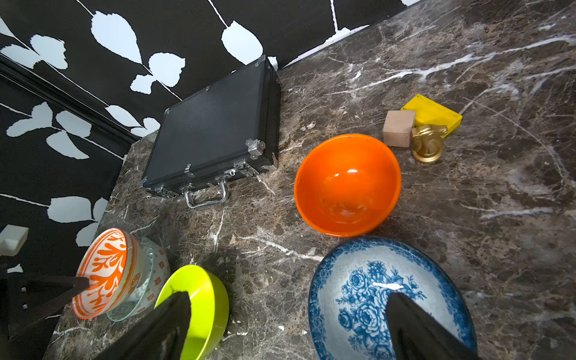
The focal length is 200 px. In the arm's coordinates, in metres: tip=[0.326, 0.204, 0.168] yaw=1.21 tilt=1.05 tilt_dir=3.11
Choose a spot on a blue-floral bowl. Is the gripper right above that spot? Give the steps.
Blue-floral bowl: pixel (373, 266)
Spot straight below the gripper: (355, 302)
Offset right in the image ≈ 0.023 m
Offset up in the image ≈ 0.030 m
Image right, in the arm's axes = (cos(yaw), sin(yaw)) = (cos(1.21), sin(1.21)) = (0.353, 0.936)
Image up, in the arm's axes = (-sin(yaw), cos(yaw)) = (-0.936, 0.353)
Move = offset right * image right + offset up * image up = 0.023 * (0.353, 0.936) + 0.030 * (-0.936, 0.353) = (-0.020, 0.032) m
Target = tip + move = (0.326, 0.204) + (-0.020, 0.032) = (0.306, 0.236) m
Distance to move = sqrt((-0.020)^2 + 0.032^2) = 0.038 m
Lined up (within 0.02 m)? 0.038 >= 0.02, so no
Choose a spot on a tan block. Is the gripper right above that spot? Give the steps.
Tan block: pixel (399, 124)
Spot straight below the gripper: (355, 302)
Offset right in the image ≈ 0.082 m
Offset up in the image ≈ 0.174 m
Image right, in the arm's axes = (cos(yaw), sin(yaw)) = (cos(1.21), sin(1.21)) = (0.353, 0.936)
Image up, in the arm's axes = (-sin(yaw), cos(yaw)) = (-0.936, 0.353)
Move = offset right * image right + offset up * image up = 0.082 * (0.353, 0.936) + 0.174 * (-0.936, 0.353) = (-0.134, 0.138) m
Target = tip + move = (0.326, 0.204) + (-0.134, 0.138) = (0.192, 0.342) m
Distance to move = sqrt((-0.134)^2 + 0.138^2) = 0.192 m
Lined up (within 0.02 m)? 0.192 >= 0.02, so no
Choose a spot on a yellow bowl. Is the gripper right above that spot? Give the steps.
Yellow bowl: pixel (190, 279)
Spot straight below the gripper: (355, 302)
Offset right in the image ≈ -0.226 m
Offset up in the image ≈ 0.026 m
Image right, in the arm's axes = (cos(yaw), sin(yaw)) = (cos(1.21), sin(1.21)) = (0.353, 0.936)
Image up, in the arm's axes = (-sin(yaw), cos(yaw)) = (-0.936, 0.353)
Move = offset right * image right + offset up * image up = -0.226 * (0.353, 0.936) + 0.026 * (-0.936, 0.353) = (-0.104, -0.202) m
Target = tip + move = (0.326, 0.204) + (-0.104, -0.202) = (0.222, 0.002) m
Distance to move = sqrt((-0.104)^2 + (-0.202)^2) = 0.227 m
Lined up (within 0.02 m)? 0.227 >= 0.02, so no
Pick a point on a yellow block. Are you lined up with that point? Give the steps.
Yellow block: pixel (433, 114)
Spot straight below the gripper: (355, 302)
Offset right in the image ≈ 0.120 m
Offset up in the image ≈ 0.184 m
Image right, in the arm's axes = (cos(yaw), sin(yaw)) = (cos(1.21), sin(1.21)) = (0.353, 0.936)
Image up, in the arm's axes = (-sin(yaw), cos(yaw)) = (-0.936, 0.353)
Move = offset right * image right + offset up * image up = 0.120 * (0.353, 0.936) + 0.184 * (-0.936, 0.353) = (-0.130, 0.177) m
Target = tip + move = (0.326, 0.204) + (-0.130, 0.177) = (0.196, 0.381) m
Distance to move = sqrt((-0.130)^2 + 0.177^2) = 0.220 m
Lined up (within 0.02 m)? 0.220 >= 0.02, so no
